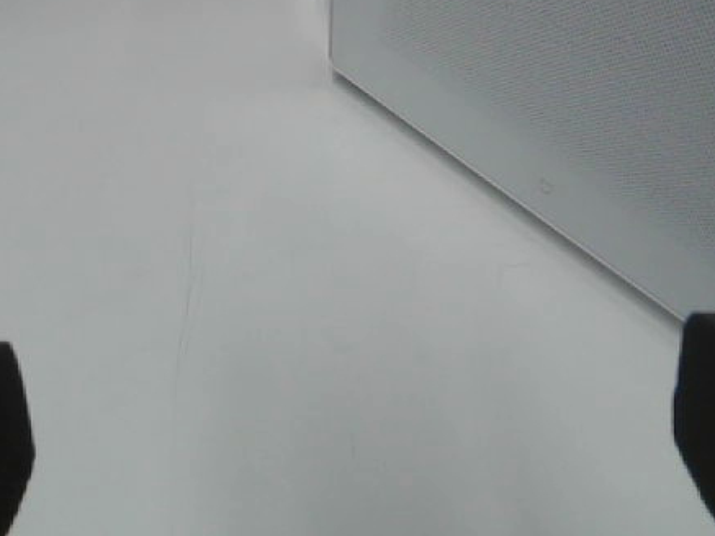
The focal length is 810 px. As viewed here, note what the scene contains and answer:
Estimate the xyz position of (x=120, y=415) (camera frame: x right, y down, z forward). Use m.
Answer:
(-0.111, 0.069, 0.389)

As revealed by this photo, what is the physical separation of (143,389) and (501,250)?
0.201 metres

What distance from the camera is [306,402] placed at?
0.393m

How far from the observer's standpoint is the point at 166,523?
0.359 meters

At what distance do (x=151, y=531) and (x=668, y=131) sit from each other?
0.284 meters

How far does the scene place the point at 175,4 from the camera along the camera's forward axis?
22.92 inches

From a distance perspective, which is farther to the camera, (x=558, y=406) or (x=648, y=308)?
(x=648, y=308)

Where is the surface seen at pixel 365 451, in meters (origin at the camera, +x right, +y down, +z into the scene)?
(0.004, 0.083, 0.379)

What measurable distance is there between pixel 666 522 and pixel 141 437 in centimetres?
23.5

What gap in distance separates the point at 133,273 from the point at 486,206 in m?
0.201

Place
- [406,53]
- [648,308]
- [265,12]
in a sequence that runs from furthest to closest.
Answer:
[265,12] → [406,53] → [648,308]

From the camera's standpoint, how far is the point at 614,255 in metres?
0.435

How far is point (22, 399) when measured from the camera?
0.123m

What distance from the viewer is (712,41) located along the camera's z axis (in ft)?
1.044

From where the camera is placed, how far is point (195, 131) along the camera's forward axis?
50.2 cm

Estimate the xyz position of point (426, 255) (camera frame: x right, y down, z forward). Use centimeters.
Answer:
(3.8, -0.7, 44.5)

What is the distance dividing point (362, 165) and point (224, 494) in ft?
0.685

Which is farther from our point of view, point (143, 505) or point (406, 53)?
point (406, 53)

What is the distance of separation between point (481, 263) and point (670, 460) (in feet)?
0.431

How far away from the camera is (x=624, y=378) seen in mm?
403

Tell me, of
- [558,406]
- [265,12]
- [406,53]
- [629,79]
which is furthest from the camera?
[265,12]

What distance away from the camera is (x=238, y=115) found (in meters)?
0.511

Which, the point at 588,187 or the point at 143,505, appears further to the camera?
the point at 588,187
